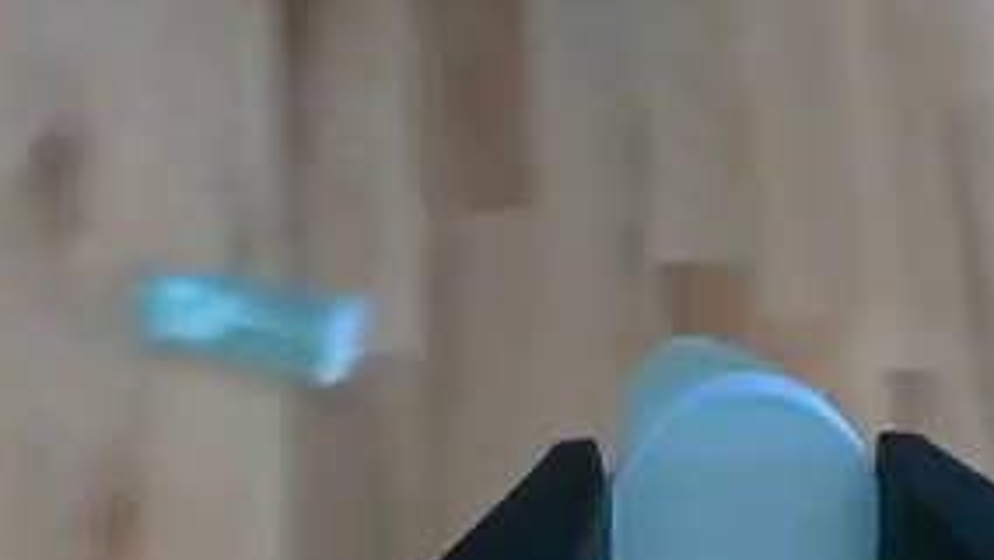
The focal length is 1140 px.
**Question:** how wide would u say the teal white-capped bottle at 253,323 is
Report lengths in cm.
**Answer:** About 2.7 cm

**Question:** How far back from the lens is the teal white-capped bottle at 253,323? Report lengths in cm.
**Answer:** About 34.2 cm

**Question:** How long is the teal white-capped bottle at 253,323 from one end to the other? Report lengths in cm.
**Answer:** About 6.6 cm

